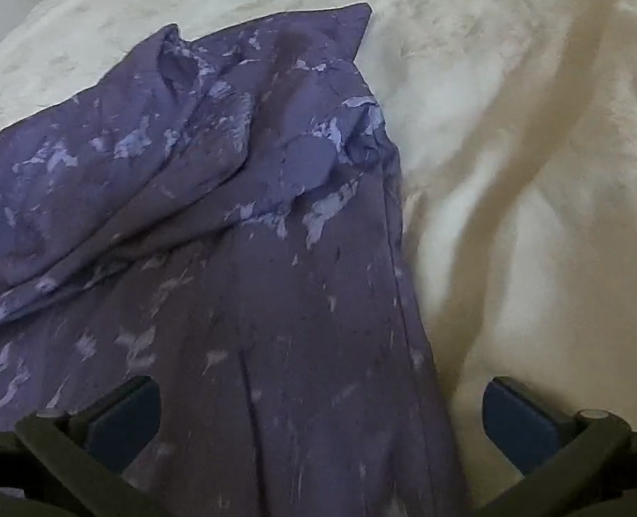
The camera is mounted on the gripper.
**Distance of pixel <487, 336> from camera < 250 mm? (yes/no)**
Yes

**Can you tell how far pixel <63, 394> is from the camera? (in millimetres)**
245 mm

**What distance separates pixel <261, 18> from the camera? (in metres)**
0.39 m

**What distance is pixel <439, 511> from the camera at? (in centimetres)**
14 cm

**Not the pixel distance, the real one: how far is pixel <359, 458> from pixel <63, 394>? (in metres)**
0.17 m

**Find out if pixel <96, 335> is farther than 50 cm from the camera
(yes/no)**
No

